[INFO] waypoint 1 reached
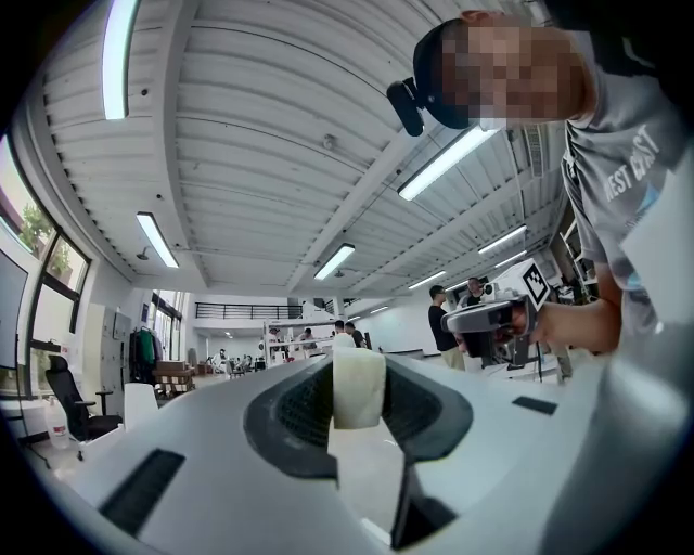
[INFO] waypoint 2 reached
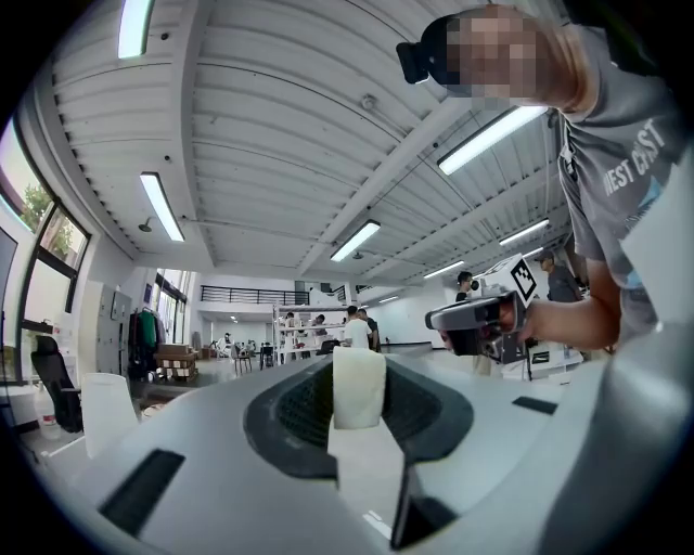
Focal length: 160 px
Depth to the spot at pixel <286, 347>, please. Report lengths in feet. roughly 9.6 ft
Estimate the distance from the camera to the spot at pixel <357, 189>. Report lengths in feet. roughly 6.3 ft
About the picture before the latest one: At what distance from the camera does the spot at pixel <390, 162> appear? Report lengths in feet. roughly 4.5 ft
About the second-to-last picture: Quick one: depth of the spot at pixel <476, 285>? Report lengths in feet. roughly 7.4 ft
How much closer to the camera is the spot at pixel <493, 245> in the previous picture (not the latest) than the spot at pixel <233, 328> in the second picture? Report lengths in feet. 10.1 ft
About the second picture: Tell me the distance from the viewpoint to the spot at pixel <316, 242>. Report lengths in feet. roughly 8.8 ft
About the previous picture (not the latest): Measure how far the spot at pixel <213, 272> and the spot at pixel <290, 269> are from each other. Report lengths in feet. roughly 5.6 ft
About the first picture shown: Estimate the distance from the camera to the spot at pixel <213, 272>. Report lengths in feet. roughly 9.3 ft
